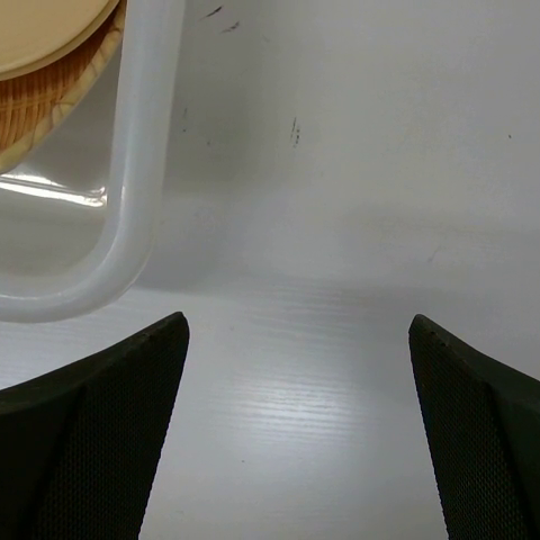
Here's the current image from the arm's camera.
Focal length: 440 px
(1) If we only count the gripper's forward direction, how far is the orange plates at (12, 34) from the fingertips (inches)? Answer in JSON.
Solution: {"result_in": 5.3}
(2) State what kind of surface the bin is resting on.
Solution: It is resting on a smooth, whitish surface with a few dark scuff marks.
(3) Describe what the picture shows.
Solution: Two dark gripper fingers reach in from the bottom, and at the upper left a pale plastic bin holds a woven item with tan, round, plate-like pieces on top.
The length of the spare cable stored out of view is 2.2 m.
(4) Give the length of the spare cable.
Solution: The spare cable is 2.2 m long.
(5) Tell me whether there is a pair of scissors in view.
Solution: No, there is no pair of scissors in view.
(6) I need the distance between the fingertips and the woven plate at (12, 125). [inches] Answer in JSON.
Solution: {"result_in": 6.9}
